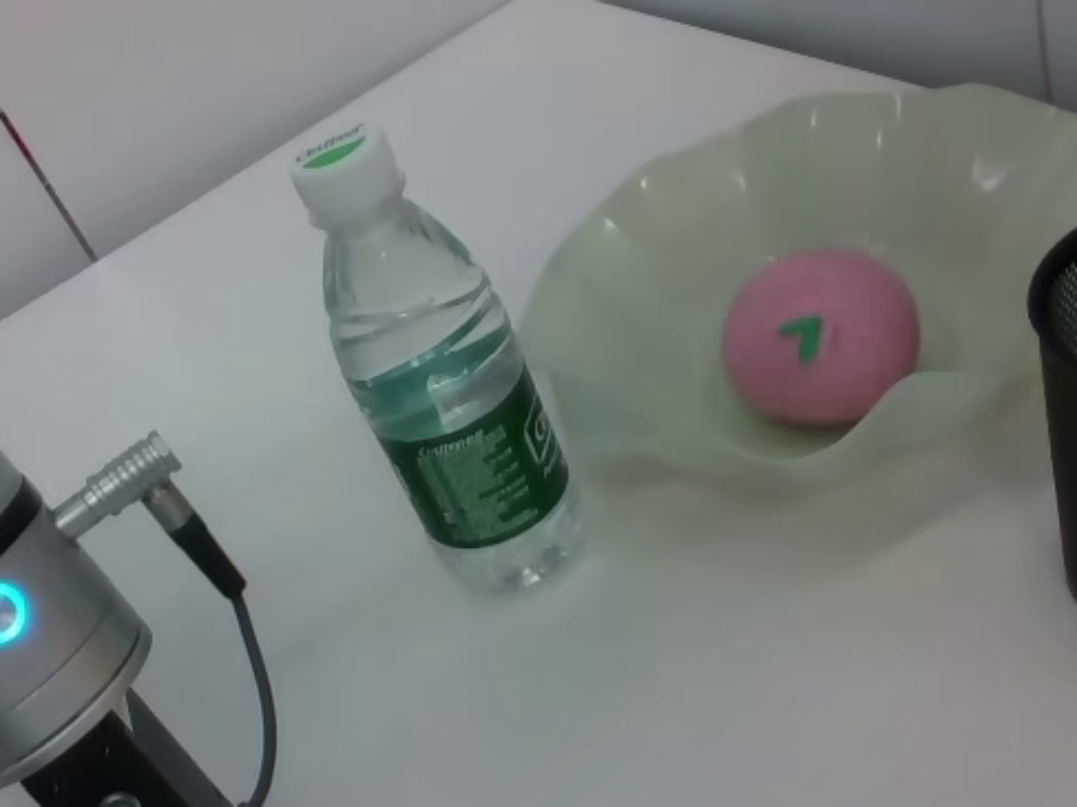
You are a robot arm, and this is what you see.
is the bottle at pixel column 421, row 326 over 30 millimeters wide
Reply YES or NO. YES
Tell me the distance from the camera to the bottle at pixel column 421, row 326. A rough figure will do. 435 millimeters
